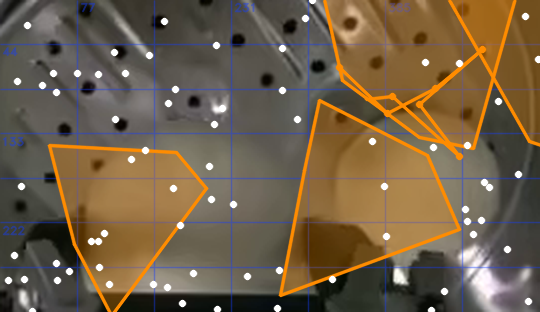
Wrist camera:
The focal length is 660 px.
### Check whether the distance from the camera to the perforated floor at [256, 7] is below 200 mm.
Nope.

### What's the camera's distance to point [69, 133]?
309 mm.

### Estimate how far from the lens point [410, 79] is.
329 mm.

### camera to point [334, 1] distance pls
301 mm.

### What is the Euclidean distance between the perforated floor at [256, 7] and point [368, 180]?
100 mm.

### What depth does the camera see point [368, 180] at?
329 mm.

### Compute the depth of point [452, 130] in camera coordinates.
331 mm.

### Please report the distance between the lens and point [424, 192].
318 mm.

